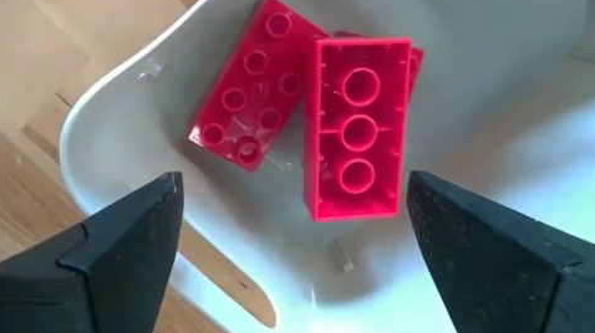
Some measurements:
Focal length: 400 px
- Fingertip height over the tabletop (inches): 3.1
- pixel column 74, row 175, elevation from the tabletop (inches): 3.2
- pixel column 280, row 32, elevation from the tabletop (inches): 1.0
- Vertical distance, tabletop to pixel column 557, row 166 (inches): 1.8
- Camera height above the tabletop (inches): 7.0
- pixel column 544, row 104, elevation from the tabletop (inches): 0.6
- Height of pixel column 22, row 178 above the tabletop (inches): 0.0
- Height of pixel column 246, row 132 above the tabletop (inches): 1.0
